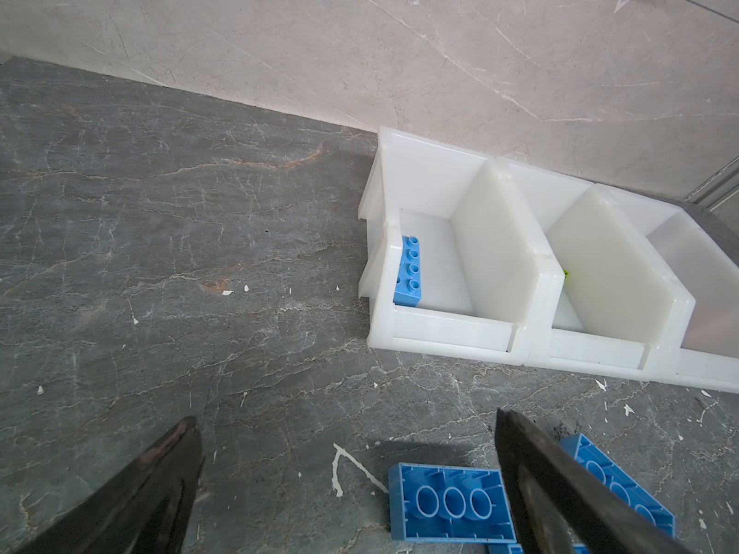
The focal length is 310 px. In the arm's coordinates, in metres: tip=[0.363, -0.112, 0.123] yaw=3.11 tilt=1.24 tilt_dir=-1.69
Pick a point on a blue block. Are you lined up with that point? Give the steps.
Blue block: pixel (447, 502)
Spot straight below the gripper: (304, 504)
Offset right in the image ≈ 0.080 m
Offset up in the image ≈ 0.001 m
Image right, in the arm's axes = (cos(yaw), sin(yaw)) = (cos(3.11), sin(3.11)) = (-1.000, 0.032)
Image up, in the arm's axes = (-sin(yaw), cos(yaw)) = (-0.032, -1.000)
Move = offset right × image right + offset up × image up = 0.080 × (-1.000, 0.032) + 0.001 × (-0.032, -1.000) = (-0.080, 0.002) m
New position = tip + move = (0.363, -0.112) + (-0.080, 0.002) = (0.283, -0.110) m
Length of the move = √((-0.080)² + 0.002²) = 0.080 m
Lined up (within 0.02 m)? 0.080 ≥ 0.02, so no
